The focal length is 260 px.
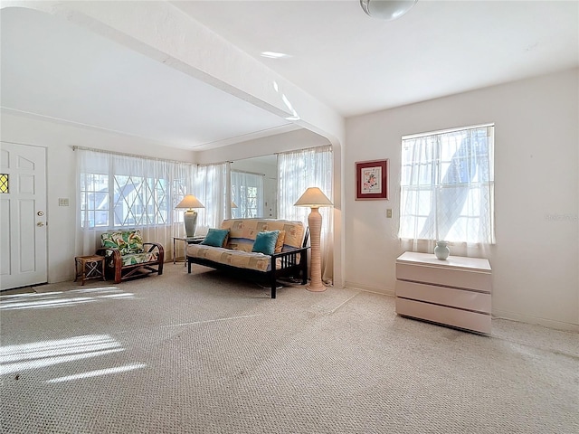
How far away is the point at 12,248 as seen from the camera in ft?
11.9

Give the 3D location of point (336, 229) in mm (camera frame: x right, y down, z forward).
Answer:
(664, 171, 3684)

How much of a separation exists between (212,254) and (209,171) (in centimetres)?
244

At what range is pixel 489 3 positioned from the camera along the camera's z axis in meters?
1.61

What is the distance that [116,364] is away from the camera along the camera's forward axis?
1.89 meters

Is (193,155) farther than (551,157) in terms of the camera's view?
Yes

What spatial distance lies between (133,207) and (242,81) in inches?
149

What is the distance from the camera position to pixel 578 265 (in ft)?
7.77

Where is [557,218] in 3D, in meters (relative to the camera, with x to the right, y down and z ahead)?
(2.49, 0.01, 2.45)

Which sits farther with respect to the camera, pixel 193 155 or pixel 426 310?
pixel 193 155

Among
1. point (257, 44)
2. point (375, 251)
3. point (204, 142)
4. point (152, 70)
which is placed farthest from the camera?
point (204, 142)

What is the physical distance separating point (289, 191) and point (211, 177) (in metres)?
2.19

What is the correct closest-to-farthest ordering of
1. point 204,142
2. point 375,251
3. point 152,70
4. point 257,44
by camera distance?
point 257,44, point 152,70, point 375,251, point 204,142

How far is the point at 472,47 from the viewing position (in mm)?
2041

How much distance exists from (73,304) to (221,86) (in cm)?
300

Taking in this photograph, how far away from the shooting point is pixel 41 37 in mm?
1959

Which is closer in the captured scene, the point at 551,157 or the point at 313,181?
the point at 551,157

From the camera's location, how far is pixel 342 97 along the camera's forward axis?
300cm

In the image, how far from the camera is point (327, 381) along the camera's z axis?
67.8 inches

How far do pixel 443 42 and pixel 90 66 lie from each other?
2972mm

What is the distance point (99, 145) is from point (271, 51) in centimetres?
386

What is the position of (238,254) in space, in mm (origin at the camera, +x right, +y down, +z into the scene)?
(-702, 516, 3617)

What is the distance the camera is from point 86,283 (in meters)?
3.91
